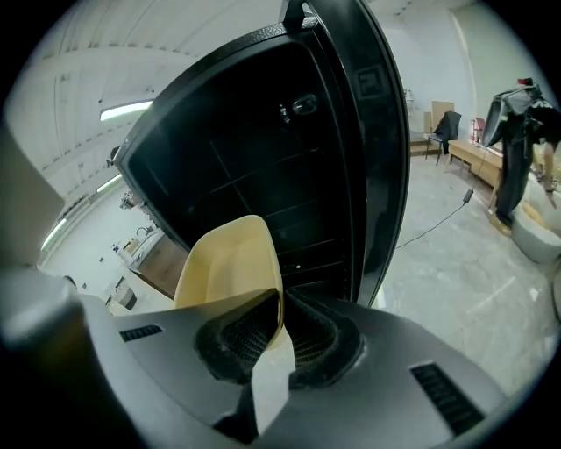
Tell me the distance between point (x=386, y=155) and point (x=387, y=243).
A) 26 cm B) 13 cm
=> B)
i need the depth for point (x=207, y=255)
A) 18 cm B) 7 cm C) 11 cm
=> A)
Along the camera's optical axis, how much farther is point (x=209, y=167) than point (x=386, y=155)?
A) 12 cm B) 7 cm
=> A)
